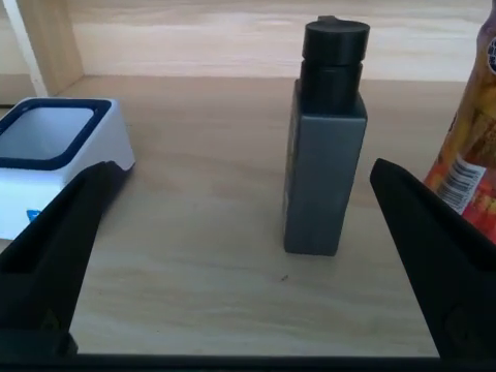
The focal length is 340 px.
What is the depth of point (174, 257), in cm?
22.9
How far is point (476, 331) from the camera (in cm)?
7.1
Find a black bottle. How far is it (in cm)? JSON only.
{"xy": [328, 119], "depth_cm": 16.1}
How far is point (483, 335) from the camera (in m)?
0.07
